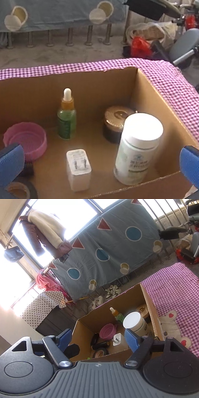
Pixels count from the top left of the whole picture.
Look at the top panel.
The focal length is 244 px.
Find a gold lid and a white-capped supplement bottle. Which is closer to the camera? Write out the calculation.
Gold lid: at (116, 124), depth ≈ 38.0 cm
White-capped supplement bottle: at (138, 147), depth ≈ 28.8 cm
Comparison: 28.8 < 38.0
Answer: white-capped supplement bottle
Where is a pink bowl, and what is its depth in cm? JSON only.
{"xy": [27, 139], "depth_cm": 37.0}
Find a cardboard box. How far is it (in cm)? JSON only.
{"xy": [153, 93], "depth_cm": 36.1}
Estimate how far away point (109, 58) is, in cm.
159.8
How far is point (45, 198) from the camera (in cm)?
30.2
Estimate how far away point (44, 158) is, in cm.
35.6
